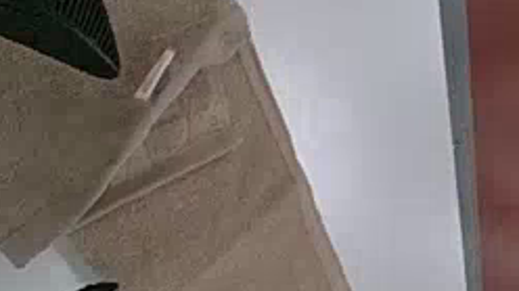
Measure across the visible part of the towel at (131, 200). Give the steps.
Real size ≈ 19.4 cm
Opposite edges: (2, 253), (287, 137)
Size in the image = √((287 − 2)² + (253 − 137)²) = 308 px
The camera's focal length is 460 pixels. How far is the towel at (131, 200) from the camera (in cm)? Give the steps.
Depth = focal length × real size ÷ size in the image = 460 × 19.4 ÷ 308 = 29.0 cm
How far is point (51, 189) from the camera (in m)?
0.240
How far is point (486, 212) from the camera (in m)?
2.587
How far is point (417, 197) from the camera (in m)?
0.504
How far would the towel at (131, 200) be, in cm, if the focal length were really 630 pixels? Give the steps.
Depth = focal length × real size ÷ size in the image = 630 × 19.4 ÷ 308 = 39.7 cm
